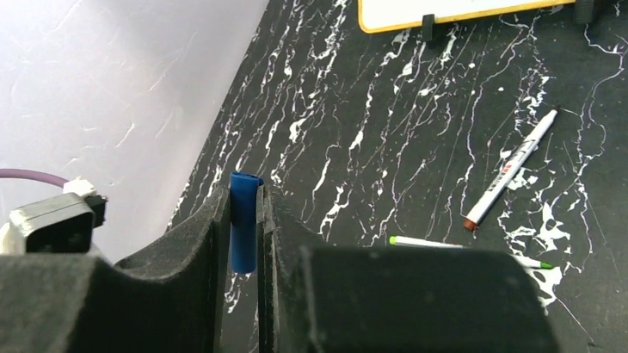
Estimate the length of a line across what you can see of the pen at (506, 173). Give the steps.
Actual size: about 13.3 cm
Edges: (466, 227), (557, 106)
Size in pixels = sqrt((557 - 466)^2 + (227 - 106)^2) = 151 px
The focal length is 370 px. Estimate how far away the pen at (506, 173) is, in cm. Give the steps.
Distance = focal length * actual size / size in pixels = 370 * 13.3 / 151 = 32.6 cm
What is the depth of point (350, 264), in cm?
3.3
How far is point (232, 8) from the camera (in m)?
0.828
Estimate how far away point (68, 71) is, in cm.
64.6
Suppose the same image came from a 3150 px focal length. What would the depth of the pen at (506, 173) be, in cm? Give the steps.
Distance = focal length * actual size / size in pixels = 3150 * 13.3 / 151 = 277.5 cm
